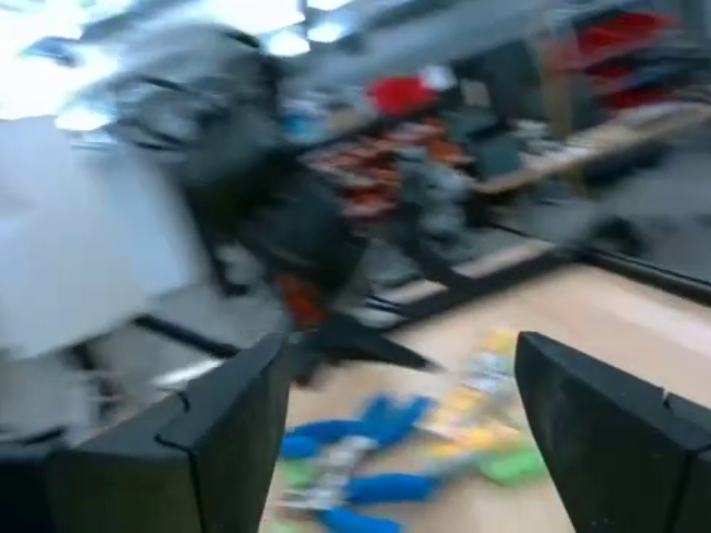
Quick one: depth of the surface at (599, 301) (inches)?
22.6

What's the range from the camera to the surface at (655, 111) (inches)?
98.4

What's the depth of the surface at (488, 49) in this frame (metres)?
4.177

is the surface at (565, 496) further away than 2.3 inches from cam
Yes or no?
yes

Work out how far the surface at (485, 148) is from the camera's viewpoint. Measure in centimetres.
224.6

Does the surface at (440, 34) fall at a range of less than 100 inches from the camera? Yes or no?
no

